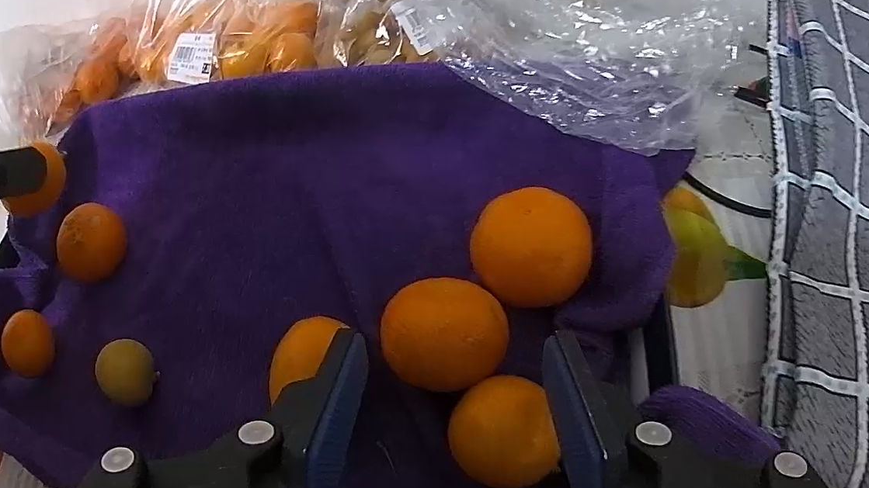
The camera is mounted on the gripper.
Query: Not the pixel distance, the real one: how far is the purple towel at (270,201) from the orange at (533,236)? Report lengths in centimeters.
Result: It comes to 13.1 cm.
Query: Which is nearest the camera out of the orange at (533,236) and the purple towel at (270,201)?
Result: It's the orange.
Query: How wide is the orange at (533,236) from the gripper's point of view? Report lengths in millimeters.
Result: About 41 mm, judging by the image.
